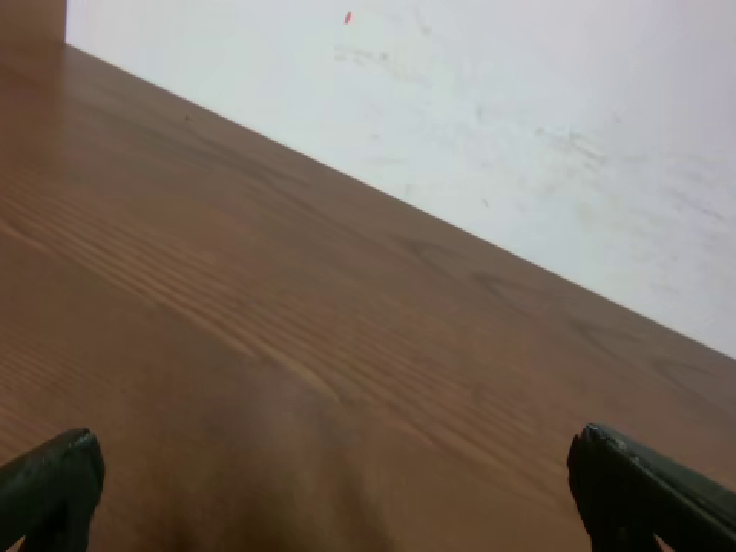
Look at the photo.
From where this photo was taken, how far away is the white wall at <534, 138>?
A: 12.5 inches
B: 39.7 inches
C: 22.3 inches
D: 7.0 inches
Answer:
C
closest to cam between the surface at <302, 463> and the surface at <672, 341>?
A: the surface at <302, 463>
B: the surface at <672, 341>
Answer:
A
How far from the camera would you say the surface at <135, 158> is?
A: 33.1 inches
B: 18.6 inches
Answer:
B
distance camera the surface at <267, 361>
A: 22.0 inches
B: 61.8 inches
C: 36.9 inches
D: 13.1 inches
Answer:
D
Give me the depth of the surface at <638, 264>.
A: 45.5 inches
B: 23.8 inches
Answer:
B
